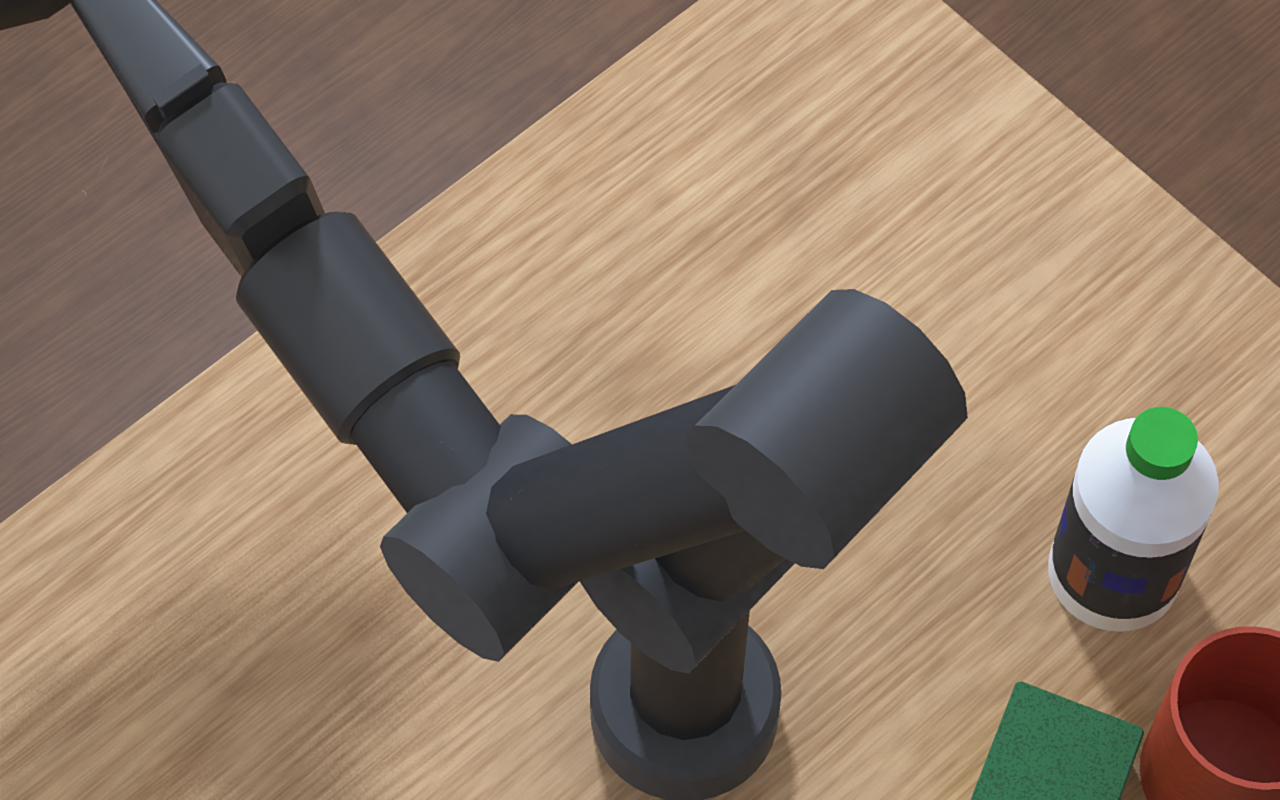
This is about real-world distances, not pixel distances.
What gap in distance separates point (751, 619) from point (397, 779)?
0.186 m

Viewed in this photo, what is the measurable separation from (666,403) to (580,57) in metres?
1.002

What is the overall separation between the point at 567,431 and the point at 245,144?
1.110 ft

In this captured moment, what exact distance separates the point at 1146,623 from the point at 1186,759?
0.120 m

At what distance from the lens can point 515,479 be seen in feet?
3.594

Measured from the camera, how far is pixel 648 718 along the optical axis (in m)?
1.294

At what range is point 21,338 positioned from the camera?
224.7 cm

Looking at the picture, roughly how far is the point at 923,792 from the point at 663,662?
199mm

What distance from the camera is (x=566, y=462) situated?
3.518 feet

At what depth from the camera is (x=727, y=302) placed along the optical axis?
1.447 metres

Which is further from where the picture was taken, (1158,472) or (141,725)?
(141,725)

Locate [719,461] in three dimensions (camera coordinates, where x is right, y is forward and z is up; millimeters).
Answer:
(28, 989, -21)

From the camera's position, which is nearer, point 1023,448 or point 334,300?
point 334,300

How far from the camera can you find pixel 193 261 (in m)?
2.281

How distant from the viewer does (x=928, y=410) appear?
980 millimetres

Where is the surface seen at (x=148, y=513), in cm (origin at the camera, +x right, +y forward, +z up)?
(-24.1, 138.9, -5.6)

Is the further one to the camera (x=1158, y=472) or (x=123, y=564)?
(x=123, y=564)

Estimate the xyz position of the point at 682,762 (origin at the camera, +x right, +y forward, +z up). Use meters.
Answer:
(0.019, 1.293, -0.165)

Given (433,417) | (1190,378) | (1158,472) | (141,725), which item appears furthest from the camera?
(1190,378)

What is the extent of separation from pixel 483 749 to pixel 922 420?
0.423m

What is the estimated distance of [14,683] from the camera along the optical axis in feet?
4.417

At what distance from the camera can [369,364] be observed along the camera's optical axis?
112.3 centimetres

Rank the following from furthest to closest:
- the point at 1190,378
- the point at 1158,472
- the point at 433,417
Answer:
the point at 1190,378 > the point at 1158,472 > the point at 433,417
